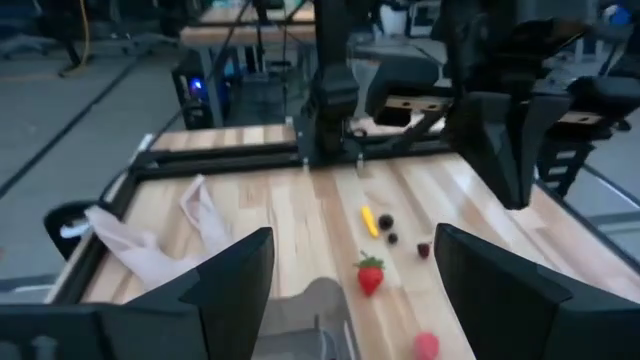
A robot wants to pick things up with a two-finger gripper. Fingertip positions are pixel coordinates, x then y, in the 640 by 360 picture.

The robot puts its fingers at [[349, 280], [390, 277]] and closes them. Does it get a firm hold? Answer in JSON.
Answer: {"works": true}

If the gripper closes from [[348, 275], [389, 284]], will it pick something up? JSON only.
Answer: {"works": true}

